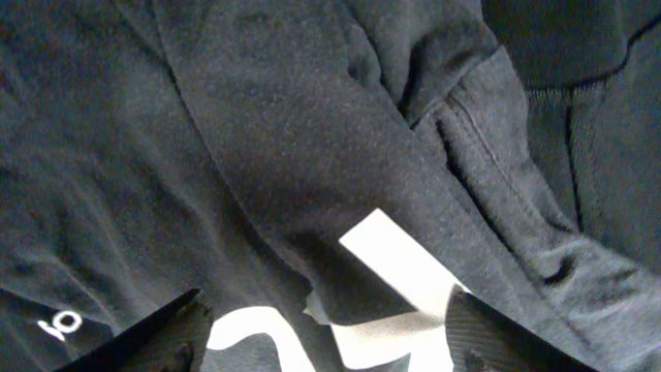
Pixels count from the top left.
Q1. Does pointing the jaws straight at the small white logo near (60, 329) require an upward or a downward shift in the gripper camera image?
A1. down

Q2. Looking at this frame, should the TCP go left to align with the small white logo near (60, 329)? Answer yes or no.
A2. yes

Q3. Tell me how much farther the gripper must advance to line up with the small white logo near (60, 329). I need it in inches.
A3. 0.9

